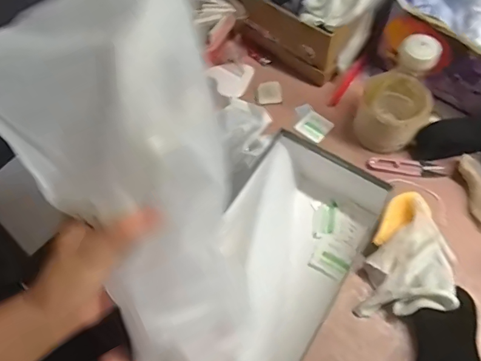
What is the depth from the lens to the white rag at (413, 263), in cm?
52.4
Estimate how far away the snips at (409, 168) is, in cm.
62.1
